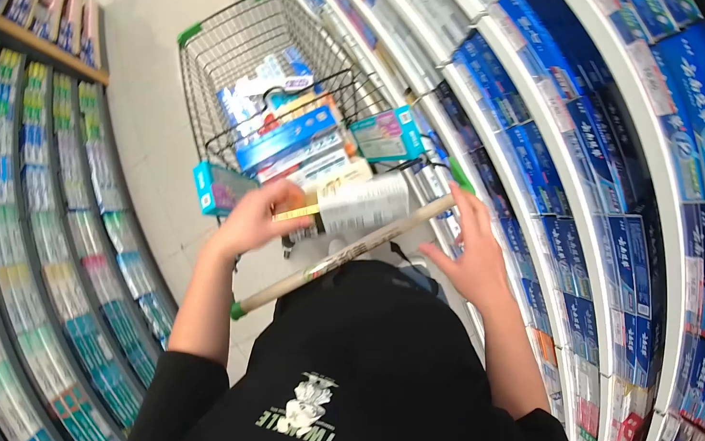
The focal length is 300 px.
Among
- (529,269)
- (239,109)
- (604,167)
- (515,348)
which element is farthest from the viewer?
(239,109)

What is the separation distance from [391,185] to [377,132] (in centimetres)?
27.5

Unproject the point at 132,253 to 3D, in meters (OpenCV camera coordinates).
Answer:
(-1.187, 0.149, 1.252)

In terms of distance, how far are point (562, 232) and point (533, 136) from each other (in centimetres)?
23.6

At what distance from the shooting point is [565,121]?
1.328ft

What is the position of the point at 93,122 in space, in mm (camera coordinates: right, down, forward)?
(-1711, -705, 1294)

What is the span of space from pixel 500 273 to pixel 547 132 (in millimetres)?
314

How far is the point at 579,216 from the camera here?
0.454 m

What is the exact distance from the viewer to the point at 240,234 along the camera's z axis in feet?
1.264

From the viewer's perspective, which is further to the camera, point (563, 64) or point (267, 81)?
point (267, 81)

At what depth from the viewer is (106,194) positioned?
1.229 meters

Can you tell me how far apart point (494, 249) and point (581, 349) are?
648 mm

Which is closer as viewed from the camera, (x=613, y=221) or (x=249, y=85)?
(x=613, y=221)

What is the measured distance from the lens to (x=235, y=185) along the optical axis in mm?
662

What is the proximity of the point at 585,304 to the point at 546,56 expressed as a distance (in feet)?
1.967

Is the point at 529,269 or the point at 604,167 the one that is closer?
the point at 604,167

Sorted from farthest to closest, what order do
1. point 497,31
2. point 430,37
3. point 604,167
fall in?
point 430,37
point 497,31
point 604,167

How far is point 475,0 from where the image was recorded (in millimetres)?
426

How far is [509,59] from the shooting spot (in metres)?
0.448

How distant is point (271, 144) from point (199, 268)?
0.331 metres

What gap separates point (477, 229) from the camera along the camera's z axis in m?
0.365

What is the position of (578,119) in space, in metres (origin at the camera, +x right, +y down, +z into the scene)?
(0.387, -0.187, 0.376)

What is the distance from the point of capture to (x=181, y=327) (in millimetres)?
341
